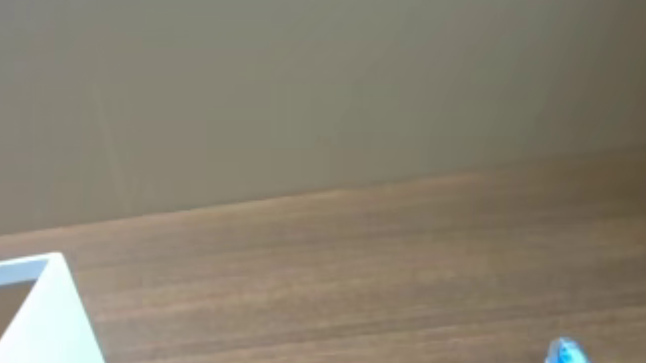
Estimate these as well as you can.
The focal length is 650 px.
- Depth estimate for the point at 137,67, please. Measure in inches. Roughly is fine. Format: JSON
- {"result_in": 23}
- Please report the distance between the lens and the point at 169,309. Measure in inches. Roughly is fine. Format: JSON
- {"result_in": 19}
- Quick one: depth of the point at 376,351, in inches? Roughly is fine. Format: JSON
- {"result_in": 16}
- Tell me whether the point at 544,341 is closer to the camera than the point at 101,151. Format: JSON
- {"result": true}
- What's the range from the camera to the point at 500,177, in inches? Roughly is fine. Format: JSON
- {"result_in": 24}
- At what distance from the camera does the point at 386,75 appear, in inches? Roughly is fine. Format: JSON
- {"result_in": 23}
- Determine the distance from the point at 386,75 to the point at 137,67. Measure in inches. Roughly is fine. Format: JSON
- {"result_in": 8}
